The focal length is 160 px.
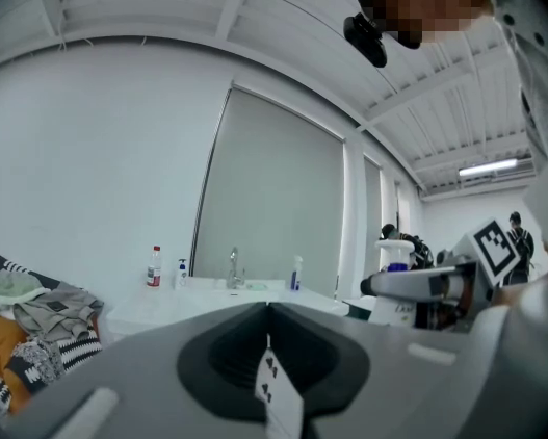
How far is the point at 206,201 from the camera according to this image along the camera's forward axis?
3.443ft

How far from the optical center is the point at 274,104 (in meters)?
1.42

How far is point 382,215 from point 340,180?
3.710ft

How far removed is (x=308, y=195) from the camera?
149.8cm

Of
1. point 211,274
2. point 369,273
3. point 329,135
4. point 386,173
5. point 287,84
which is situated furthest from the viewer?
point 386,173

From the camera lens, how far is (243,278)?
2.802 feet

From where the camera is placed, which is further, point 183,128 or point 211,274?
point 211,274

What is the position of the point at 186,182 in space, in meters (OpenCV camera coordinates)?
(-0.513, -0.223, 0.836)

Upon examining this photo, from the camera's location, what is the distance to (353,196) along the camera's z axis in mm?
1724

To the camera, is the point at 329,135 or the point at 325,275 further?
the point at 329,135

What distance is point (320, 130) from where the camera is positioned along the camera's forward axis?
67.49 inches

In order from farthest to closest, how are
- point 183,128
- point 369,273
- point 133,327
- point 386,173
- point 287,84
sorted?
point 386,173
point 369,273
point 287,84
point 183,128
point 133,327

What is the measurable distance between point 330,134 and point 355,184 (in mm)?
699

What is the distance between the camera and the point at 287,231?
1.35 meters

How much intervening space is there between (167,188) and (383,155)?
9.517 feet

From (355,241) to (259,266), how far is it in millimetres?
1076

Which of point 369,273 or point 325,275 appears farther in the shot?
point 369,273

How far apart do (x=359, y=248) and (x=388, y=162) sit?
1.74 metres

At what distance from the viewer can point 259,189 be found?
1.25m

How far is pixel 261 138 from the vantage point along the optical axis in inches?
51.43

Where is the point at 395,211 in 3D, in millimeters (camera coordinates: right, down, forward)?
(1963, -135, 2209)

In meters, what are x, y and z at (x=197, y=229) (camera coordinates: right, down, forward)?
(-0.527, 0.067, 1.000)

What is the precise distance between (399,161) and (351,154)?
141.5 centimetres
